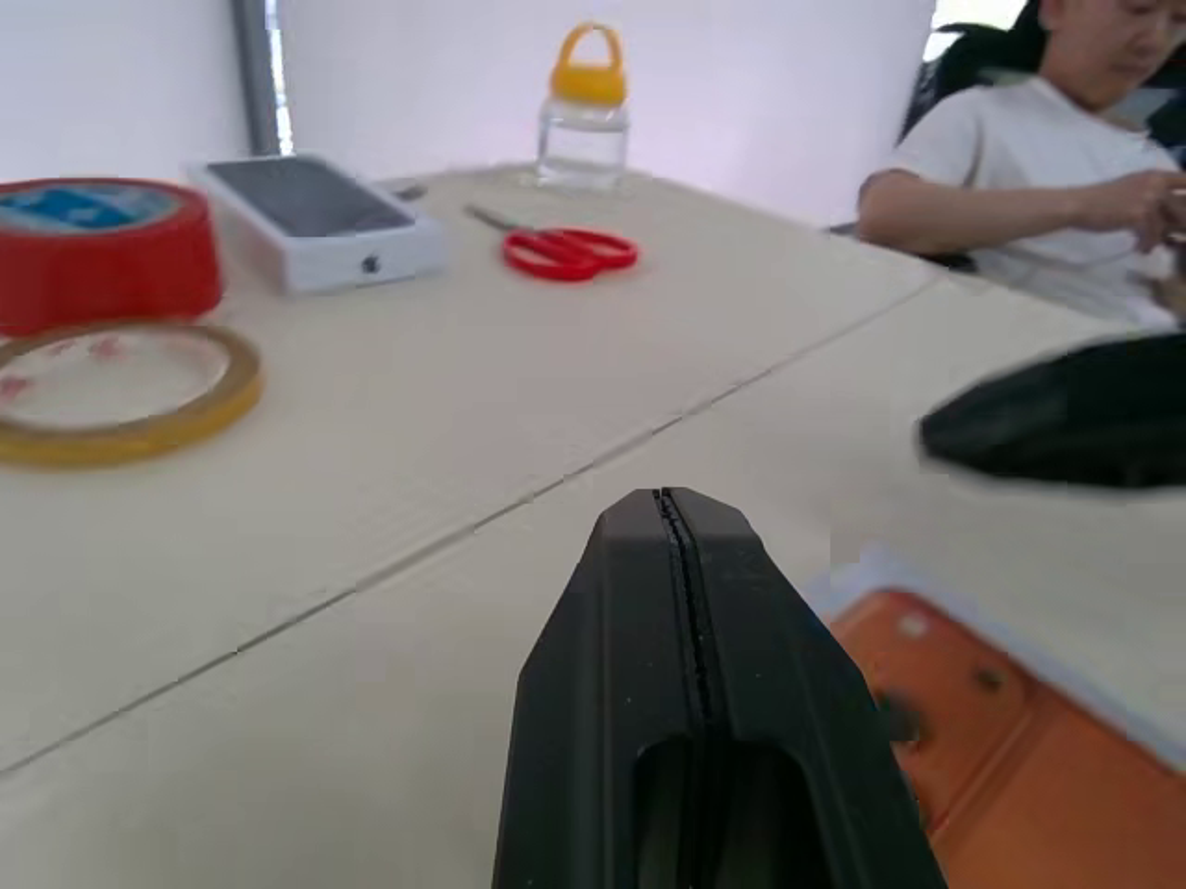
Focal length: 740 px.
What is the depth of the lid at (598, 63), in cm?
61.5
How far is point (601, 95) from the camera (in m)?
0.59
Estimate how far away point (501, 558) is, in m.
0.23
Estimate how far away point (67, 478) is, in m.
0.24
